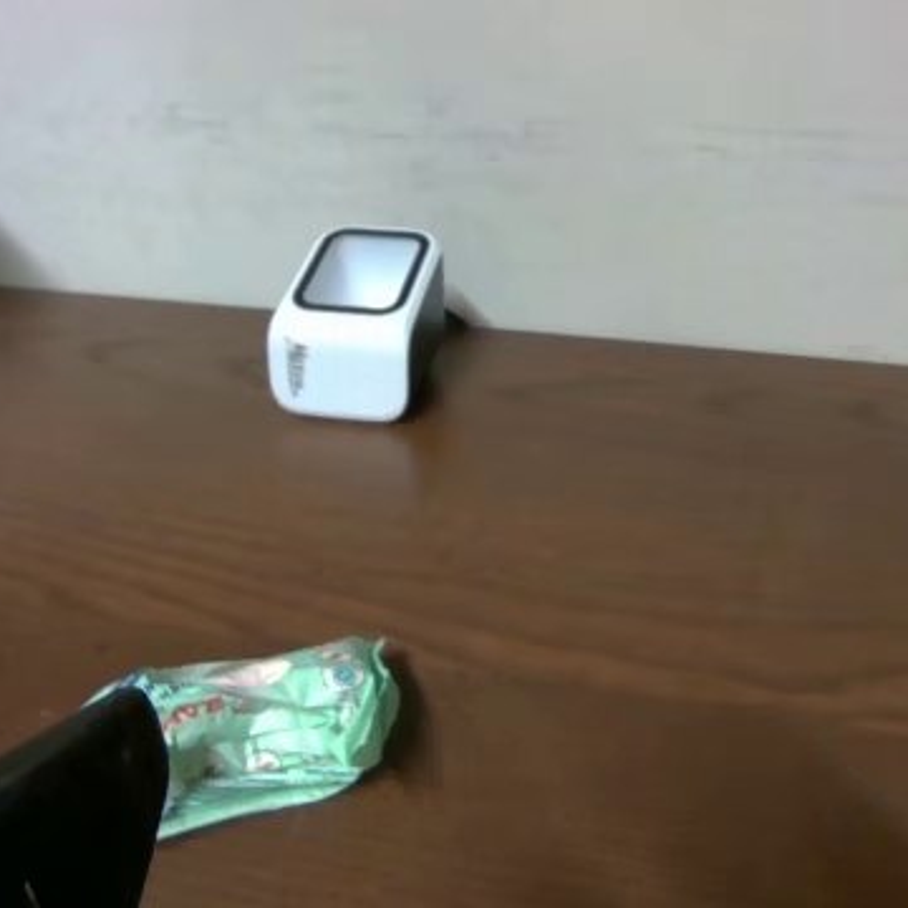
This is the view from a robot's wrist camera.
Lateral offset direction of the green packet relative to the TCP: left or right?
left

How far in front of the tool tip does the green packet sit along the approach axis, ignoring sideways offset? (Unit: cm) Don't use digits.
thirteen centimetres

